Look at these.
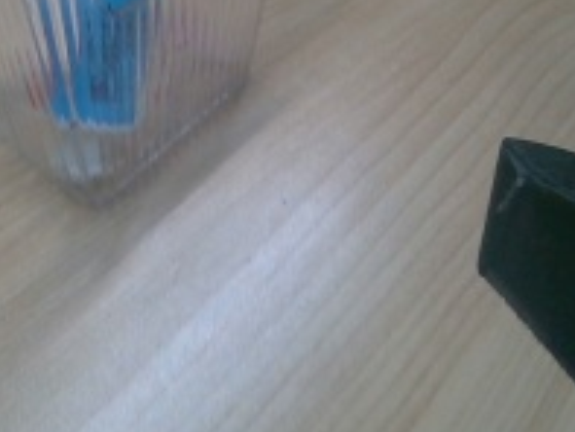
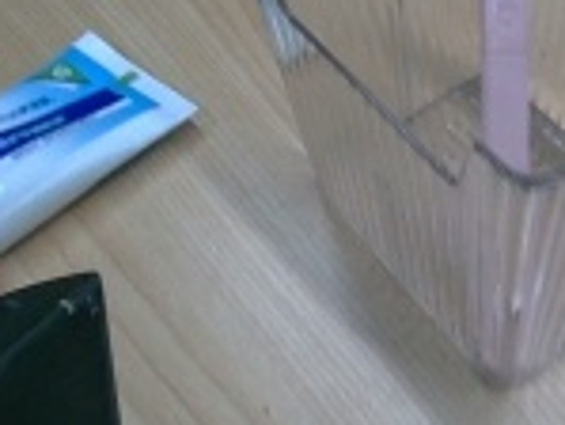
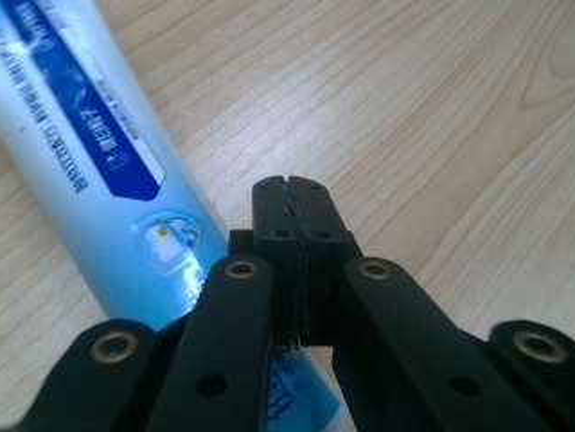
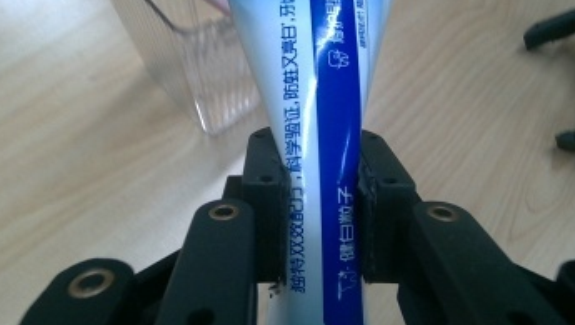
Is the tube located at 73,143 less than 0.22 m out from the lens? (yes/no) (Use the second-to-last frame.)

yes

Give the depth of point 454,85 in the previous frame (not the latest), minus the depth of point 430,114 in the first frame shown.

-0.112 m

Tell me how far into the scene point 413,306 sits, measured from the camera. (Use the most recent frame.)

around 0.076 m

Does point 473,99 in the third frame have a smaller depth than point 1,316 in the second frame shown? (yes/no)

no

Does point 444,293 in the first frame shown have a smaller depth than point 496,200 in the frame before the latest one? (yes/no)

no

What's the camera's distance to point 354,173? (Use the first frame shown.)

around 0.256 m

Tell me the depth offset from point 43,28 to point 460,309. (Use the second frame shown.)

around -0.136 m

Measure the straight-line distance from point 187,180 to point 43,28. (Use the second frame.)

around 0.100 m

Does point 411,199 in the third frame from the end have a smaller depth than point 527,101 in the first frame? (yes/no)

yes

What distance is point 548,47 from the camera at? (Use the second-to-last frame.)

around 0.186 m

